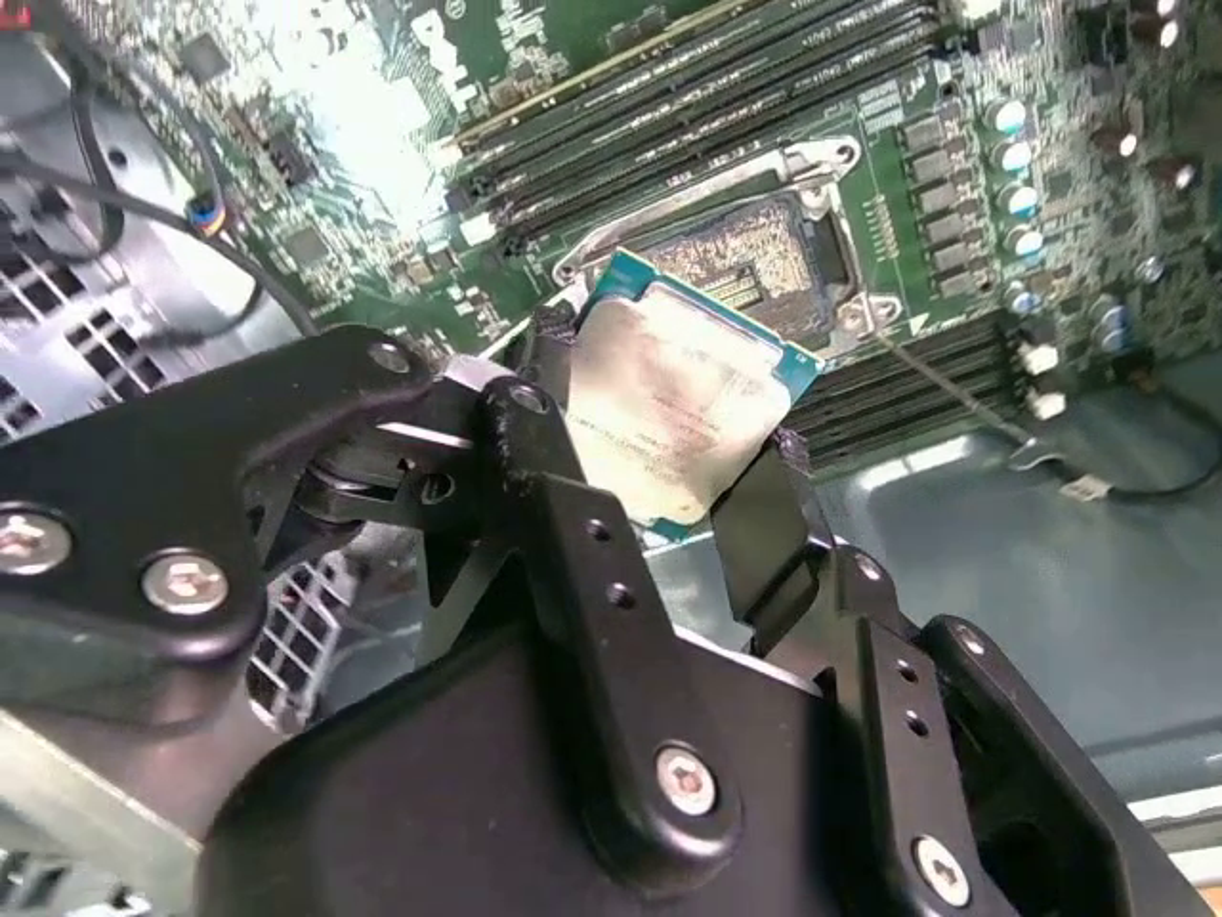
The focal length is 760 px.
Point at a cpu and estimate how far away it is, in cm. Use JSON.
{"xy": [680, 411], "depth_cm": 14.4}
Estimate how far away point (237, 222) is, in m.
0.245
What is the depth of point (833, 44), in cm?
21.0
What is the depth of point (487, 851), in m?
0.056
